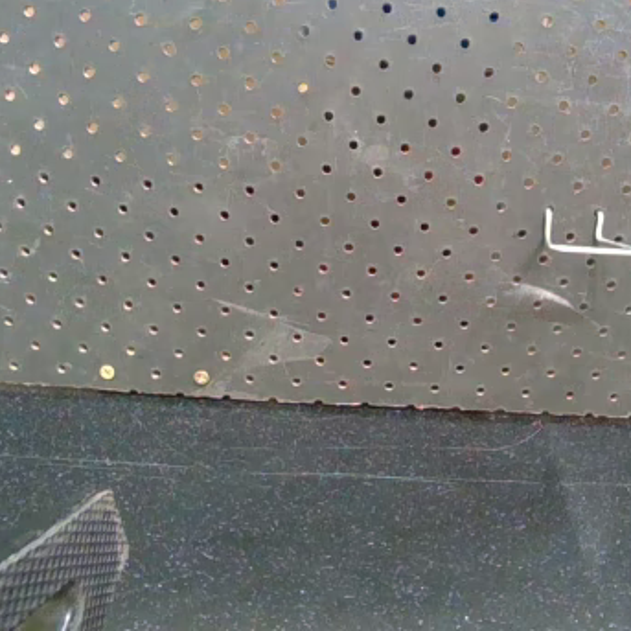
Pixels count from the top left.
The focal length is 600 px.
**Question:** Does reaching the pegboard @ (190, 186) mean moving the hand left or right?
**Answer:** Left

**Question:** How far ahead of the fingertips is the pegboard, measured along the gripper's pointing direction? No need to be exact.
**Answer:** 9 inches

